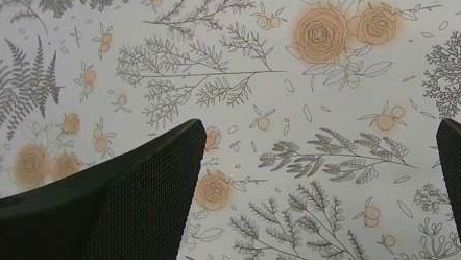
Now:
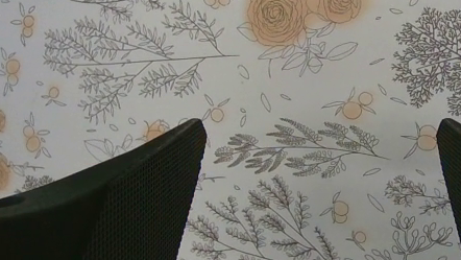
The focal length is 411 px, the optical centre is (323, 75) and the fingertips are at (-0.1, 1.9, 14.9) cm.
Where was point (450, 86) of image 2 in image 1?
out of view
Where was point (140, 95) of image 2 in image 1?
[196, 104]
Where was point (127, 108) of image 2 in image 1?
[185, 115]
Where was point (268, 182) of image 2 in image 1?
[307, 186]
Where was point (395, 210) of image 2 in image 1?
[423, 216]
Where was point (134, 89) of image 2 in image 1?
[191, 98]
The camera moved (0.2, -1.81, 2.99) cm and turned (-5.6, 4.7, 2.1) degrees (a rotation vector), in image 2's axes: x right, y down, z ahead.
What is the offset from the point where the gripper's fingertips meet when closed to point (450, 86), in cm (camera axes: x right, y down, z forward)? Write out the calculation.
Match in image 1: out of view, so can't triangulate
Estimated depth ≈ 23.6 cm
Right of the camera = (x - centre x) × depth / focal length = (450 - 323) × 23.6 / 411 = 7.3 cm
Down from the camera = (y - centre y) × depth / focal length = (86 - 75) × 23.6 / 411 = 0.6 cm
Offset = (right, down, depth) - fingertips = (7.3, 0.6, 23.6) - (-0.1, 1.9, 14.9) = (7.4, -1.3, 8.7) cm
If I closed now, would that point be between the fingertips? no
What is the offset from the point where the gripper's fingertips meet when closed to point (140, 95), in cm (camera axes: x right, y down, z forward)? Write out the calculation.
Match in image 1: (196, 104)
Lens distortion: small
With the camera's turn undone = (196, 104) rotated by (5.6, -4.7, -2.1) degrees = (159, 69)
Disparity in y = 69 - 95 = -26 px
Pixels from centre = 69 - 75 = -6 px
Depth = (focal length × move down - pixels from centre × move ahead) / disparity = (411 × (-1.81) - (-6) × 2.99) / (-26) = (-743.91 - (-17.94)) / (-26) = -725.97 / (-26) = 27.9 cm
Right of the camera = (x - centre x) × depth / focal length = (140 - 323) × 27.9 / 411 = -12.4 cm
Down from the camera = (y - centre y) × depth / focal length = (95 - 75) × 27.9 / 411 = 1.4 cm
Offset = (right, down, depth) - fingertips = (-12.4, 1.4, 27.9) - (-0.1, 1.9, 14.9) = (-12.3, -0.5, 13.0) cm
If I closed now, would that point be between the fingertips? no
